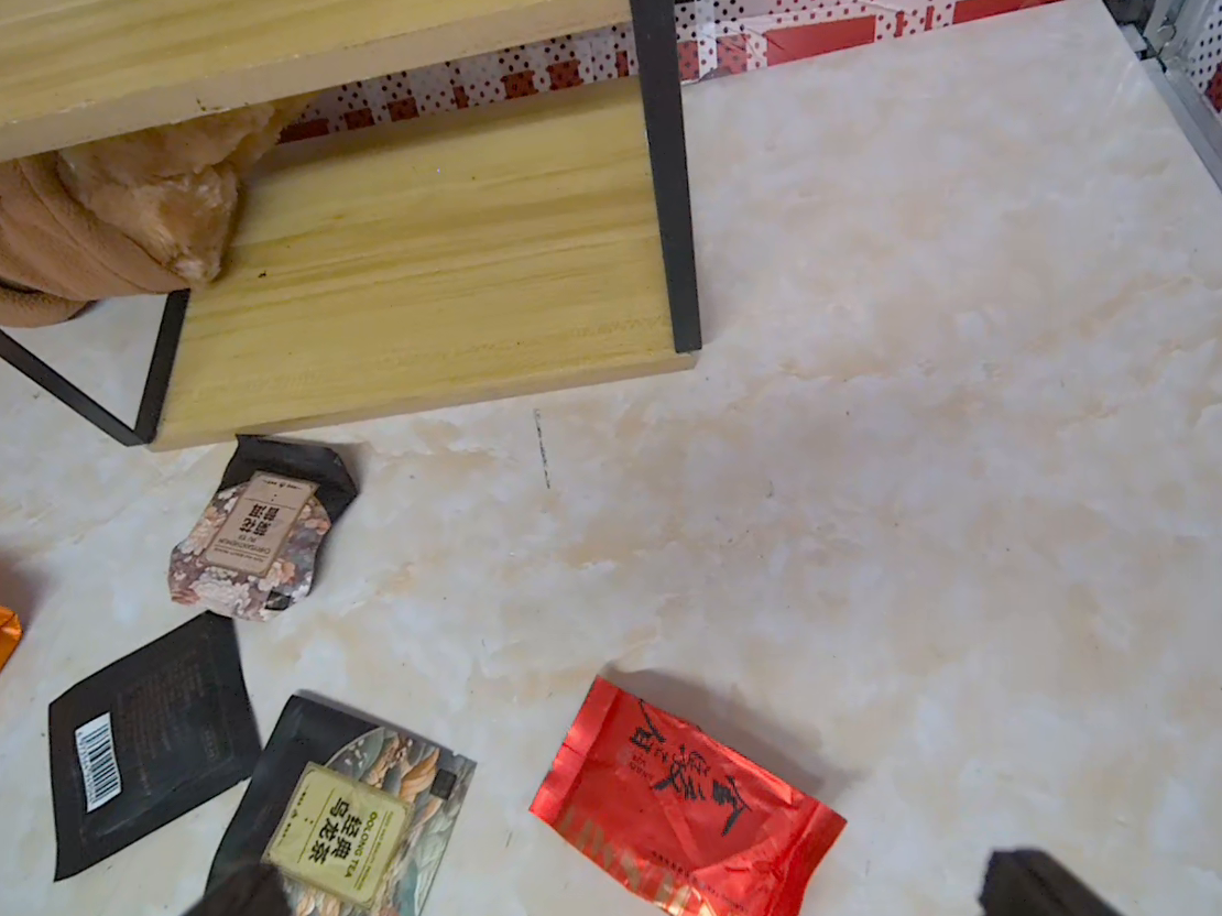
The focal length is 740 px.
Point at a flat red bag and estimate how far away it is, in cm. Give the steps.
Position in the image: (683, 827)
Edge pixels: (560, 748), (803, 897)
Size in pixels = sqrt((803 - 560)^2 + (897 - 748)^2) = 285 px
Actual size: about 10.2 cm
Depth = focal length * actual size / size in pixels = 740 * 10.2 / 285 = 26.5 cm
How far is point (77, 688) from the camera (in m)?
0.344
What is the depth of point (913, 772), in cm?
28.3
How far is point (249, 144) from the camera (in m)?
0.421
